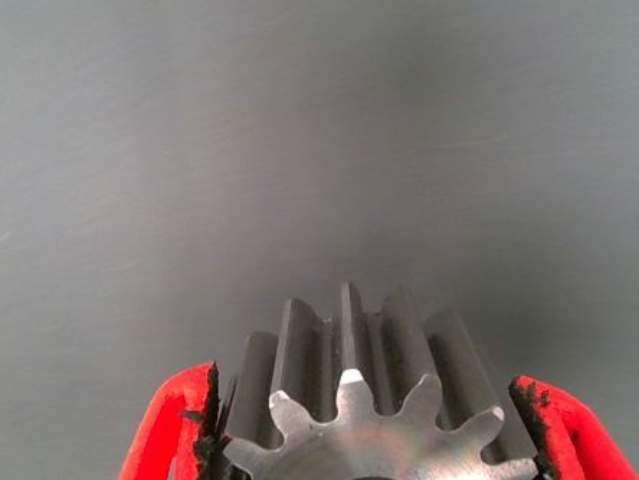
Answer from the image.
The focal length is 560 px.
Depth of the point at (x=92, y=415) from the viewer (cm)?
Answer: Close to 16.6 cm.
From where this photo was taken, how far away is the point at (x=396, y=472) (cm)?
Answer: It's about 7.5 cm away.
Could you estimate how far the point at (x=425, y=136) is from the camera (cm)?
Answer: The depth is 13.5 cm.
